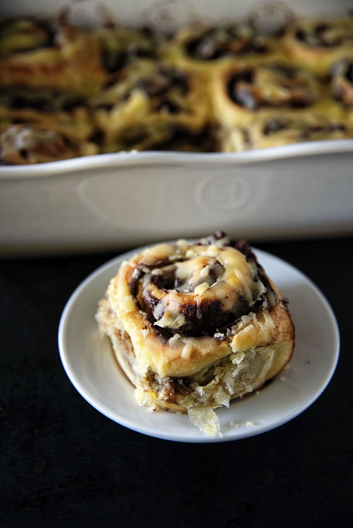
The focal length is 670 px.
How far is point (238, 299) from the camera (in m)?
0.359
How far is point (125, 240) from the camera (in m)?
0.500
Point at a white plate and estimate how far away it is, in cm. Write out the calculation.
Pixel: (251, 410)
Opposite edges: (63, 364), (337, 357)
Span in pixels = √((337 - 63)² + (364 - 357)²) = 274 px
Actual span ≈ 15.3 cm
Depth = focal length · actual span / span in pixels = 670 · 15.3 / 274 = 37.4 cm
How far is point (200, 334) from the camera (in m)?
0.354
